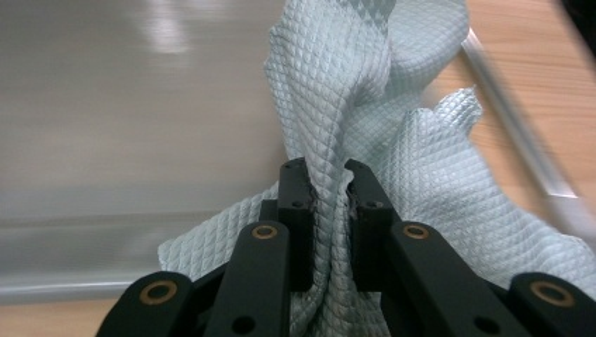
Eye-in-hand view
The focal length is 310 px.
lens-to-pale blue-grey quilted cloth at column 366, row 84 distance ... 8.9 cm
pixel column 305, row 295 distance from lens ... 7.6 cm
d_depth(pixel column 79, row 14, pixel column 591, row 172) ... 4.5 cm
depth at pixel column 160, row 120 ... 14.1 cm
